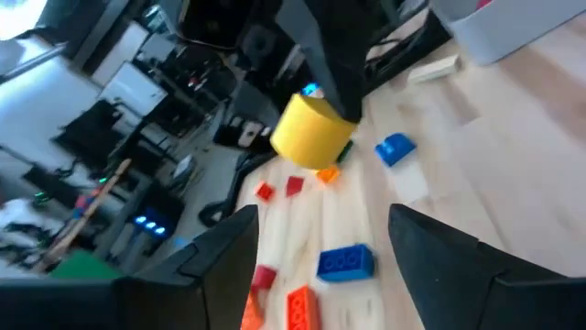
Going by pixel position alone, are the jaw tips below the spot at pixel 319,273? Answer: Nope.
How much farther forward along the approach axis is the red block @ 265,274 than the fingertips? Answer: 0.253 metres from the fingertips.
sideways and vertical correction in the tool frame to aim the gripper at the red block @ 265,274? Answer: In the gripper's own frame, pointing the fingers straight at the red block @ 265,274 calls for a shift of 0.054 metres left and 0.235 metres down.
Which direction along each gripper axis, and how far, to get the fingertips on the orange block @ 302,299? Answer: I'd say 0.003 metres left, 0.206 metres down and 0.175 metres forward.
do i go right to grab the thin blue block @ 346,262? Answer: Yep.
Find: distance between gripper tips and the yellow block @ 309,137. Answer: It measures 0.047 metres.
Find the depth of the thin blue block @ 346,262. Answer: The thin blue block @ 346,262 sits about 0.334 metres away.
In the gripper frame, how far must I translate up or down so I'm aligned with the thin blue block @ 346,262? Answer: A correction of 0.159 metres down.
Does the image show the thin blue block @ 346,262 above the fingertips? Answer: Nope.
